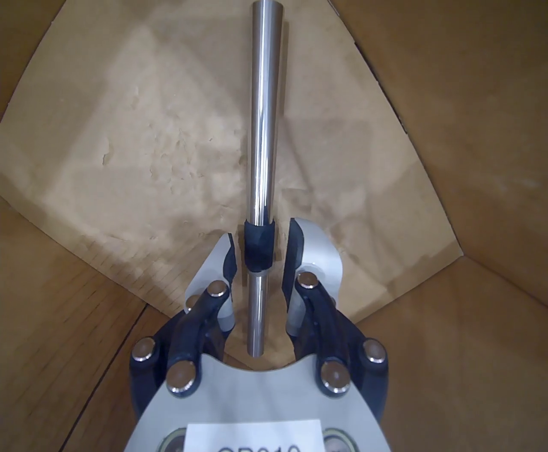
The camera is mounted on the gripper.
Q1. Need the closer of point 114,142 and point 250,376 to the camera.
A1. point 250,376

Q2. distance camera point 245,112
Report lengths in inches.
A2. 5.3

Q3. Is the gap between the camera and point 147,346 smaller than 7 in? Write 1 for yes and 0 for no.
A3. 1

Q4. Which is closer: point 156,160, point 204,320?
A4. point 204,320

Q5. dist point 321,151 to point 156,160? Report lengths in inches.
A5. 4.4

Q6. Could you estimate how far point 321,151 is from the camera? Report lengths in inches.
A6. 5.6

